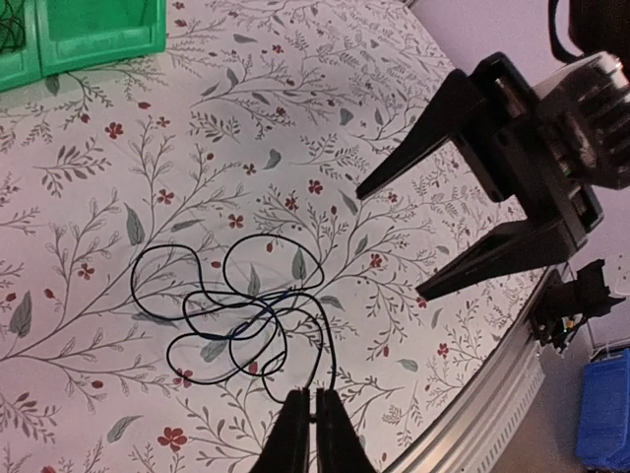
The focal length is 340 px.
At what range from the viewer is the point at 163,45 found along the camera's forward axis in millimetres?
265

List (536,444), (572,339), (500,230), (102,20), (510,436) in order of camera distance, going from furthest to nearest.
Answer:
(572,339) > (536,444) > (510,436) > (102,20) > (500,230)

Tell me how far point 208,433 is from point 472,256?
0.214 meters

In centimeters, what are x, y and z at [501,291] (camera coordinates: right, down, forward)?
(28.2, 8.8, 44.0)

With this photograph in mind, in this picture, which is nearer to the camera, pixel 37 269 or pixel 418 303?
pixel 37 269

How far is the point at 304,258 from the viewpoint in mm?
297

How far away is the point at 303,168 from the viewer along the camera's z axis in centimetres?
33.2

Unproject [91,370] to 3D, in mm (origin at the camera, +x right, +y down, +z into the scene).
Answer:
(-150, 94, 182)

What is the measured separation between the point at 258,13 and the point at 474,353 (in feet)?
1.746

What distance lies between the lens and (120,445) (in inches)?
6.75

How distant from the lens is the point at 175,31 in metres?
0.315

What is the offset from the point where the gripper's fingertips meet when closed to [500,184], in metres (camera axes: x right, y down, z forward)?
(0.110, -0.080, 0.081)

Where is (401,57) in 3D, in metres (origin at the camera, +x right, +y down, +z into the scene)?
(0.162, -0.317, 0.540)

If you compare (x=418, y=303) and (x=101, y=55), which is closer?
(x=101, y=55)

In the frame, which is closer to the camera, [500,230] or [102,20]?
[500,230]

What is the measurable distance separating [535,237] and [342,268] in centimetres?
19.8

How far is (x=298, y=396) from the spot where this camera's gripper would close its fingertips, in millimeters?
12

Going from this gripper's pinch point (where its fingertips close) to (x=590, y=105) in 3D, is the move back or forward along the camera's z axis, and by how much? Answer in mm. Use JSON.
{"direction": "back", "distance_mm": 31}

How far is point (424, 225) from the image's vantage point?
1.301ft

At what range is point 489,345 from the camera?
0.385 metres

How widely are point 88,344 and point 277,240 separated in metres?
0.175

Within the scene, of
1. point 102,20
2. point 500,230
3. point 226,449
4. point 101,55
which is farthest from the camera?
point 102,20

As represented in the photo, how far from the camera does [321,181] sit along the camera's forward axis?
0.337 meters

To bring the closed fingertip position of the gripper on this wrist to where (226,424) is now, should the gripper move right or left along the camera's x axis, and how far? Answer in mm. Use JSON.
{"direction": "left", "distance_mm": 63}

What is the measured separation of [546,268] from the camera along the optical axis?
0.561m

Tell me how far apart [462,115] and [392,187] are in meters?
0.253

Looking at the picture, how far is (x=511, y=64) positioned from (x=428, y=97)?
17.31 inches
